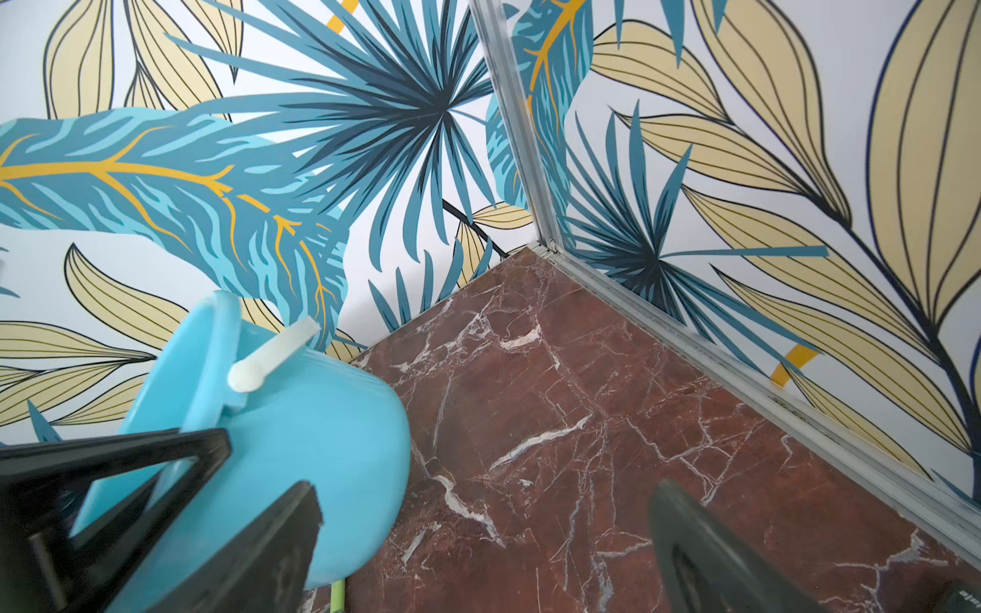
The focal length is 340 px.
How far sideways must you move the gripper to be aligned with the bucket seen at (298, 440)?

left: 122 mm

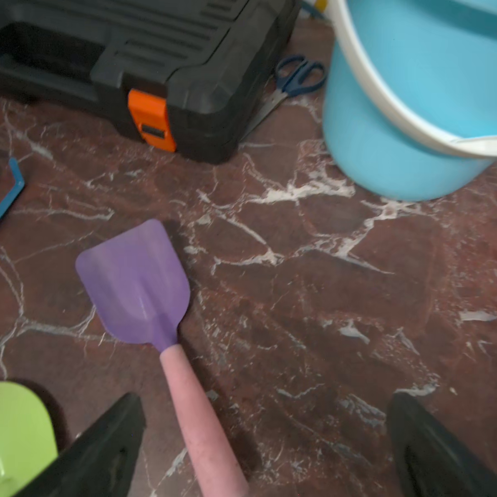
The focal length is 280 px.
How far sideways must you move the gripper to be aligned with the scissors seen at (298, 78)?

right: 40 mm

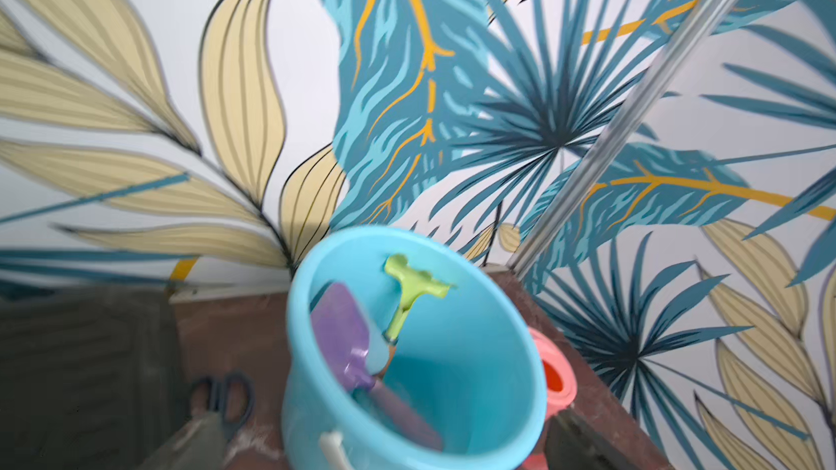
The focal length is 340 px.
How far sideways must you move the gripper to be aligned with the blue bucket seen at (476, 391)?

right: 90 mm

